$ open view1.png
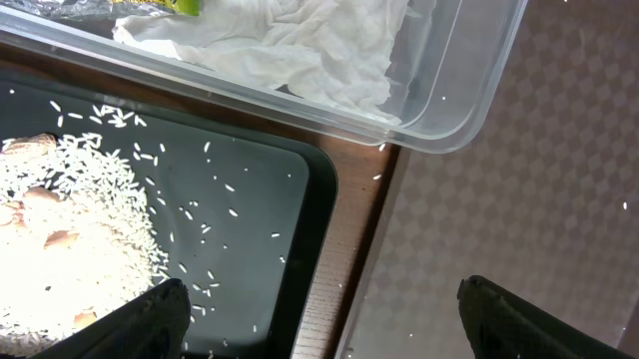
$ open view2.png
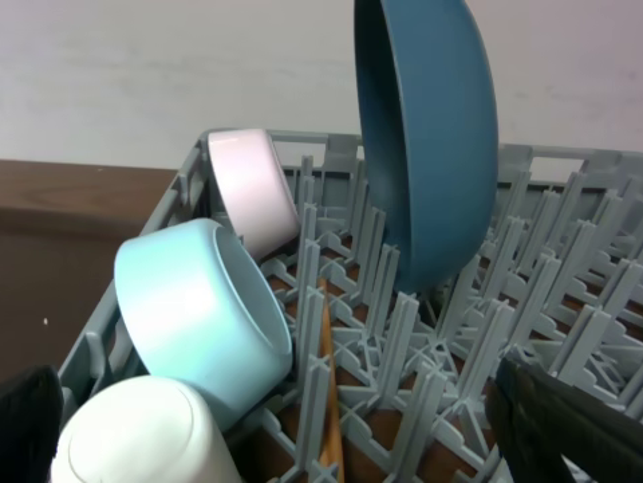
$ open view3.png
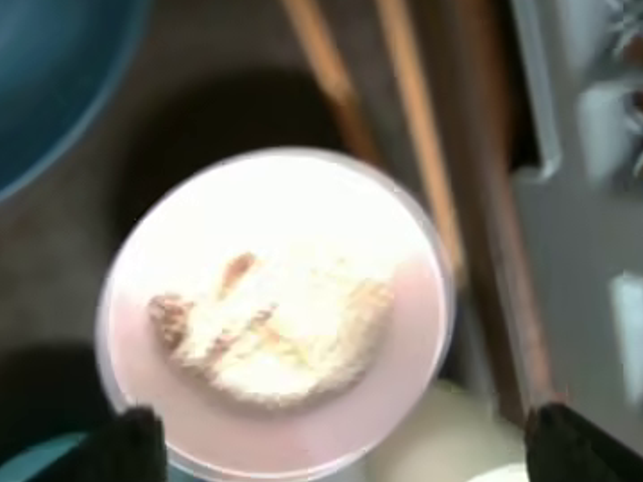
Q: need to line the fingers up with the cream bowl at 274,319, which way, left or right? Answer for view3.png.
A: Left
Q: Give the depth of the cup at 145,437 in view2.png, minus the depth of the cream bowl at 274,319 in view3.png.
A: -8.9 cm
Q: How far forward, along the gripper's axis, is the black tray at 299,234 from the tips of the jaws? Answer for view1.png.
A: 11.7 cm
